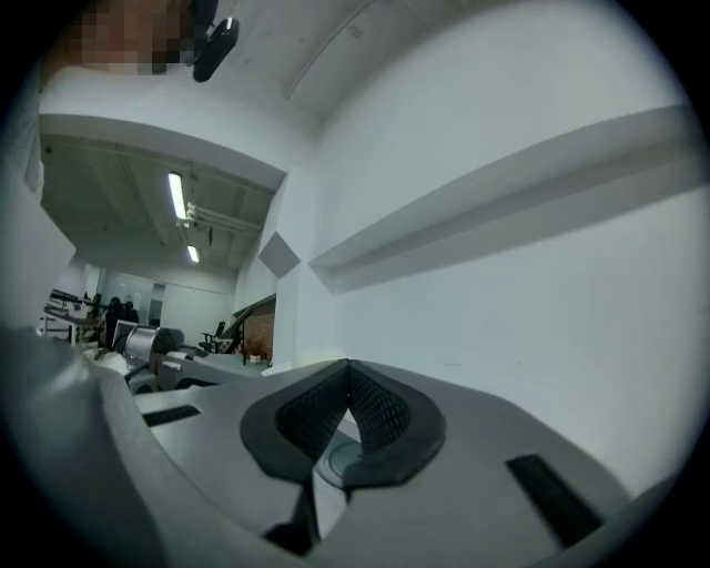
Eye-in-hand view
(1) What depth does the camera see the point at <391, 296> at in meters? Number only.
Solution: 0.624
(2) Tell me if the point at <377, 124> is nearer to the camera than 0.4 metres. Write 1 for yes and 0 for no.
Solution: 0
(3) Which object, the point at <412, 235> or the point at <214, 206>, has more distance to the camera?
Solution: point at <214, 206>
